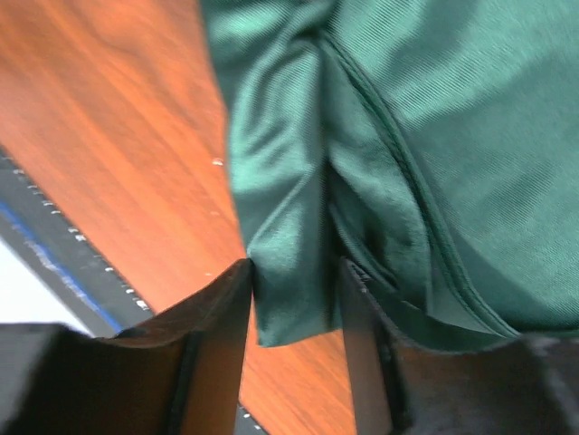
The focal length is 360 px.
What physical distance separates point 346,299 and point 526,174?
0.071 m

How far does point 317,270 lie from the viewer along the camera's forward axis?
141 millimetres

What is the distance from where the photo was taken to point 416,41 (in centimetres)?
11.0

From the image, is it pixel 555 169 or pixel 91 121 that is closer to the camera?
pixel 555 169

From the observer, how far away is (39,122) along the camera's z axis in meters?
0.220

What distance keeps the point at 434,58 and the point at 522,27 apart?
0.92 inches

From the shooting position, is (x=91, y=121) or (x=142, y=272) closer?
(x=91, y=121)

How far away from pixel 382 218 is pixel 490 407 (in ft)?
0.325

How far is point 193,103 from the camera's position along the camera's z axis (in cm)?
16.0

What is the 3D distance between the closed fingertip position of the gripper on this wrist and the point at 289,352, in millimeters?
96

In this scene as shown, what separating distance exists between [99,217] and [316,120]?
188 mm

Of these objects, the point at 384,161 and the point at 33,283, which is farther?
the point at 33,283

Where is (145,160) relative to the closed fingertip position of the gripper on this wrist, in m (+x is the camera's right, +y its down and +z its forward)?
(-0.081, -0.052, 0.044)

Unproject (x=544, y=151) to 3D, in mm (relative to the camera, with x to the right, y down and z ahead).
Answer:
(77, -22, 109)

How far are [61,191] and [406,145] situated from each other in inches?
9.41

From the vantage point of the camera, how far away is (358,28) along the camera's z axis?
0.115 m

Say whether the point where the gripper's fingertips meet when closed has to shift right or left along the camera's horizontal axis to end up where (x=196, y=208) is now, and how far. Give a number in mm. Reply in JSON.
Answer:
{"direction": "left", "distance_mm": 53}

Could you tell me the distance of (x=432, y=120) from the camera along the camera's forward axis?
4.62 inches

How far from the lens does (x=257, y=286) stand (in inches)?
5.60

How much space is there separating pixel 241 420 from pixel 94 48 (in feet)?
0.938

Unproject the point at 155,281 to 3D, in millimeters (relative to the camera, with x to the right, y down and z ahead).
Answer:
(-100, 41, 251)

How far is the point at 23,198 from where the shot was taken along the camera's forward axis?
0.273m

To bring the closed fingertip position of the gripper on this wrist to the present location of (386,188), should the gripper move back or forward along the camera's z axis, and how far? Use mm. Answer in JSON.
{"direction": "back", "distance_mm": 22}

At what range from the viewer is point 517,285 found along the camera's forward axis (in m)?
0.132

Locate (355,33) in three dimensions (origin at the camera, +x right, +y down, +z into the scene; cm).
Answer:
(1.9, -6.2, 11.6)

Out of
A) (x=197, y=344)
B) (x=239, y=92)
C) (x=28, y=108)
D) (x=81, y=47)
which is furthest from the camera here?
(x=28, y=108)

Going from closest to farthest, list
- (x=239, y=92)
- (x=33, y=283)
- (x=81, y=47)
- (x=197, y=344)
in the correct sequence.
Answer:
(x=197, y=344), (x=239, y=92), (x=81, y=47), (x=33, y=283)
